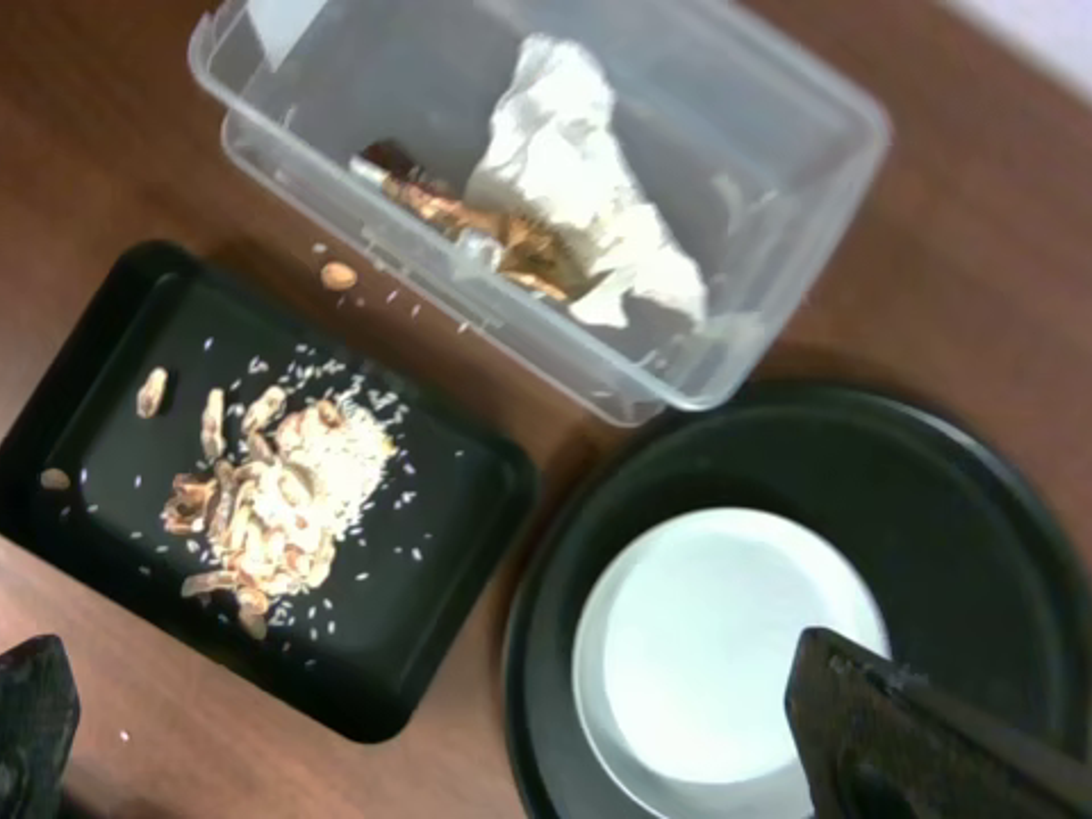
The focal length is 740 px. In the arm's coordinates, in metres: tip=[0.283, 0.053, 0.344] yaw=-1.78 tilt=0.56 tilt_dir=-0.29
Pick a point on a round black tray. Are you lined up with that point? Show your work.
Round black tray: at (833, 456)
Where the gripper would land: (405, 524)
Gap right in the image ~ 0.268 m
Gap up in the image ~ 0.044 m
Image right, in the arm's axes = (cos(yaw), sin(yaw)) = (cos(-1.78), sin(-1.78)) = (-0.208, -0.978)
Image up, in the arm's axes = (-sin(yaw), cos(yaw)) = (0.978, -0.208)
Move = gap right * image right + gap up * image up = 0.268 * (-0.208, -0.978) + 0.044 * (0.978, -0.208) = (-0.013, -0.271) m
Goal = tip + move = (0.283, 0.053) + (-0.013, -0.271) = (0.270, -0.218) m
Distance to move = sqrt((-0.013)**2 + (-0.271)**2) = 0.271 m
Lined up (within 0.02 m)? 0.271 >= 0.02, so no
